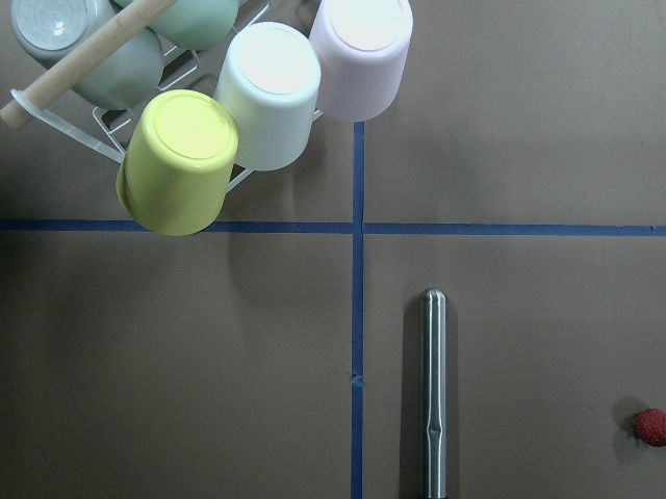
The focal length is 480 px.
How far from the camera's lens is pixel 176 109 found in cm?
28.4

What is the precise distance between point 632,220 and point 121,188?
42.7 cm

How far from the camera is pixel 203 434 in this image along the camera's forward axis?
42.2cm

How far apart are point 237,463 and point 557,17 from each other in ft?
1.631

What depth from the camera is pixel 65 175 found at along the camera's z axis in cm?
43.7

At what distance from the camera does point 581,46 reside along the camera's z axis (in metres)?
0.446

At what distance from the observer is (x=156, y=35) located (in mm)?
359

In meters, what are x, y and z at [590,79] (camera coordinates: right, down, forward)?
(0.236, -0.159, 0.444)

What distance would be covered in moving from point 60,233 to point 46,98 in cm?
19.8

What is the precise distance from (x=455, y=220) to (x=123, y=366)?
1.055 ft

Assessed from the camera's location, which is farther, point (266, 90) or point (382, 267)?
point (382, 267)

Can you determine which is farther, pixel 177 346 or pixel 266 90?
pixel 177 346

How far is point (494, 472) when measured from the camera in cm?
42.1

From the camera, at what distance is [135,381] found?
16.74 inches

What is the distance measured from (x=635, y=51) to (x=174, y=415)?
1.748 ft

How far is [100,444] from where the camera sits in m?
0.422

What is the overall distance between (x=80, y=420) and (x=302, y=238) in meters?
0.251

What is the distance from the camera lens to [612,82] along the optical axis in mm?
443

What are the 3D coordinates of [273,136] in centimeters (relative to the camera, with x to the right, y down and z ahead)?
(-3.9, -7.5, 31.3)

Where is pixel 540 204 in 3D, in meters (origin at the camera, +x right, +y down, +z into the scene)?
(0.187, -0.043, 0.436)

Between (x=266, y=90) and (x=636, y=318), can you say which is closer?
(x=266, y=90)
